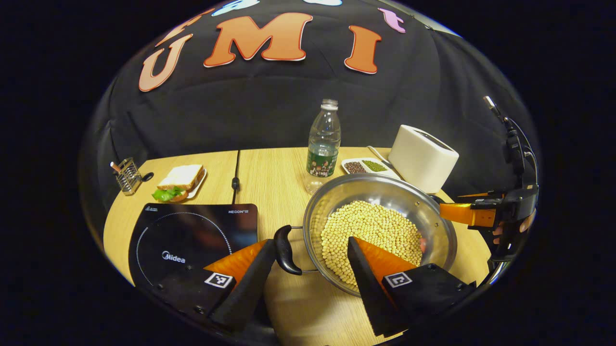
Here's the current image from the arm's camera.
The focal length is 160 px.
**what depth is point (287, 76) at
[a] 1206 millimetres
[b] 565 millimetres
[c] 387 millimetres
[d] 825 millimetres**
c

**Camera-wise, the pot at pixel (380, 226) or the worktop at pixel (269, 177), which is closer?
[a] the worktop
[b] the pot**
b

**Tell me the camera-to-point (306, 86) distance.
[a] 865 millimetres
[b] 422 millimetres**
b

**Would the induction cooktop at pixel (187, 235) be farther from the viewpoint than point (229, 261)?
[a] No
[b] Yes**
b

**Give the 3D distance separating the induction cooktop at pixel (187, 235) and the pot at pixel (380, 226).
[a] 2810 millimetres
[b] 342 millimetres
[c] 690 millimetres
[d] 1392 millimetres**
b

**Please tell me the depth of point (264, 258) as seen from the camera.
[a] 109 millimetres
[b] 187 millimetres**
a

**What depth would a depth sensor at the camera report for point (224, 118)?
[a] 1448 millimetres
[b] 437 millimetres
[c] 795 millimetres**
b

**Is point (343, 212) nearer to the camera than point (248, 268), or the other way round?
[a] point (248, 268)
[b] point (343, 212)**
a

